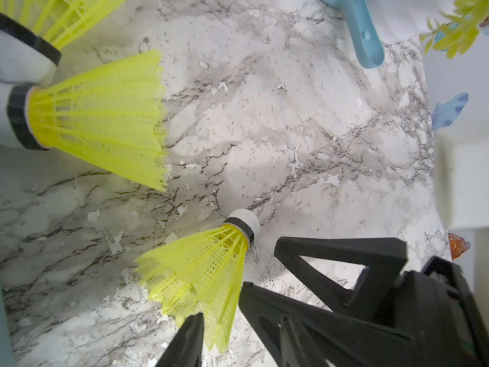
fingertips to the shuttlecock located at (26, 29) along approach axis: 5 cm
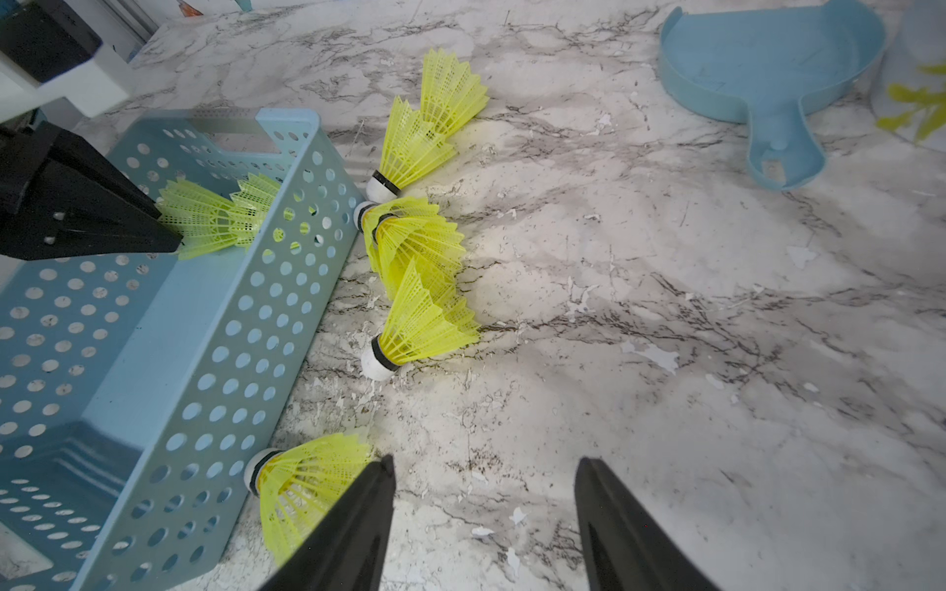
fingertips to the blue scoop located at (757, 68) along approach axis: 25 cm
